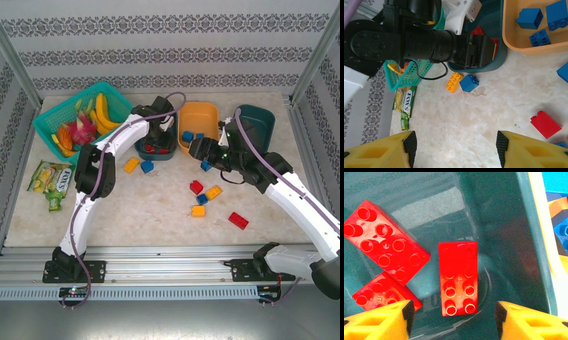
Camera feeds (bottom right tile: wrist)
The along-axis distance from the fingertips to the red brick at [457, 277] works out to 2.5 cm.
